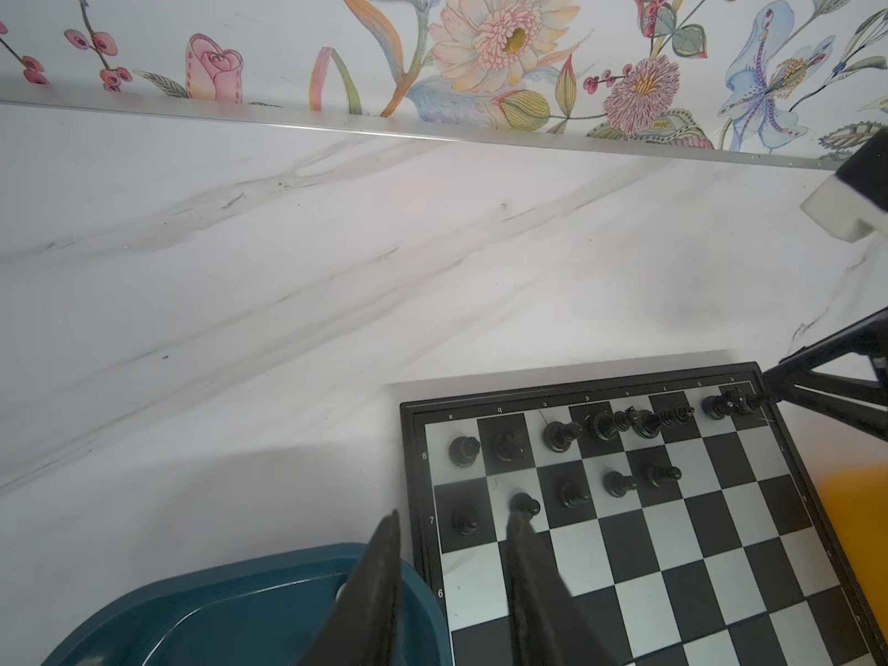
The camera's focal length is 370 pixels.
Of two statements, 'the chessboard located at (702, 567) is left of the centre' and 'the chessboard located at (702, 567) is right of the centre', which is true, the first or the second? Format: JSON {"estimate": "the second"}
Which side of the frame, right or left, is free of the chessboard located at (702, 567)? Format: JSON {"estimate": "left"}
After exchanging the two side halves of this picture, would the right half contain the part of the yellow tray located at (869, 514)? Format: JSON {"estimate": "no"}
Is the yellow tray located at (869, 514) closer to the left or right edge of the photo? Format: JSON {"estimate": "right"}
